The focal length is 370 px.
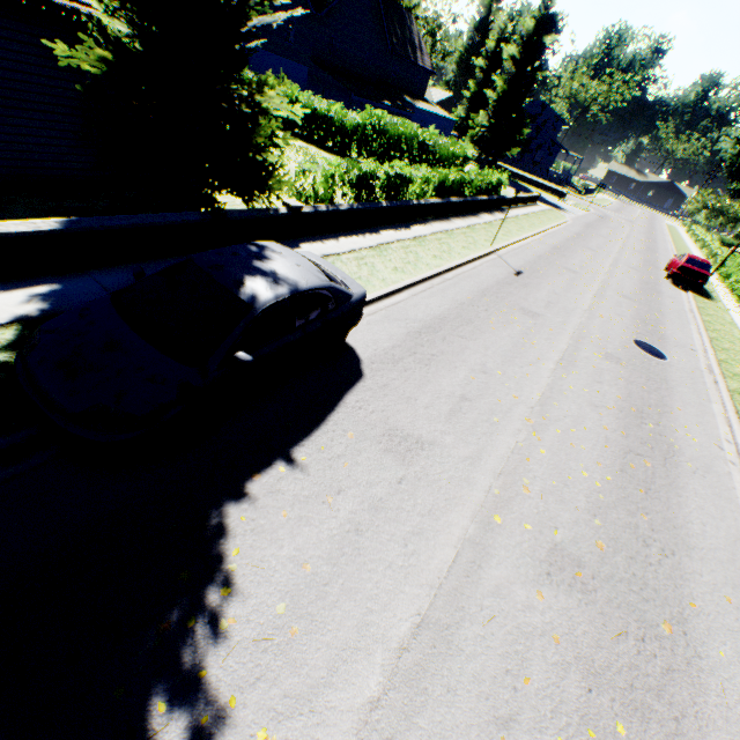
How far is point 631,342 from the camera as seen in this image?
12312 mm

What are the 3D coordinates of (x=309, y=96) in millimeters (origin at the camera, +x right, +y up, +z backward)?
(-3840, 17299, -23406)

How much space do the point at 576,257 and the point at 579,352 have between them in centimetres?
1269

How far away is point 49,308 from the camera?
562 centimetres

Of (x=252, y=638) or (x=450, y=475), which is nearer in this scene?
(x=252, y=638)

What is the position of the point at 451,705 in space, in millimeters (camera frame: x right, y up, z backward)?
(744, -3064, -3375)

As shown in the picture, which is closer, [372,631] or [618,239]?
[372,631]

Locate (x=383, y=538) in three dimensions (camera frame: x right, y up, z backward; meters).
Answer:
(0.16, -2.02, -4.43)

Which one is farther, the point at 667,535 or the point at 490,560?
the point at 667,535

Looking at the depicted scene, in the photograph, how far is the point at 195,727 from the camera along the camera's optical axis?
2812 mm

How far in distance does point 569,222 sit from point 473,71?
2641 inches

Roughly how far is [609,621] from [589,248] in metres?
24.9

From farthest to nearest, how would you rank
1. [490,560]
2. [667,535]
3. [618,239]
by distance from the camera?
[618,239], [667,535], [490,560]

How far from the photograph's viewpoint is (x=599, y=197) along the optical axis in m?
66.6

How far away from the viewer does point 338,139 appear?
2473cm

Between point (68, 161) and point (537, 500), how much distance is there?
1259 cm

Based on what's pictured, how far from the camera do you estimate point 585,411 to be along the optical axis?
8.06m

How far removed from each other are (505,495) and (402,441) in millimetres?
1711

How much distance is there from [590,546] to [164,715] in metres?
5.28

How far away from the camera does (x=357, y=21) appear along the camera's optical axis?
1253 inches

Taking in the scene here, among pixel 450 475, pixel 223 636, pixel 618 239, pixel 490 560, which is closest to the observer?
pixel 223 636

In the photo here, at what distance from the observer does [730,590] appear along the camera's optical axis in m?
5.39

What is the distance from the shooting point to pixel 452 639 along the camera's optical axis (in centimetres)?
380
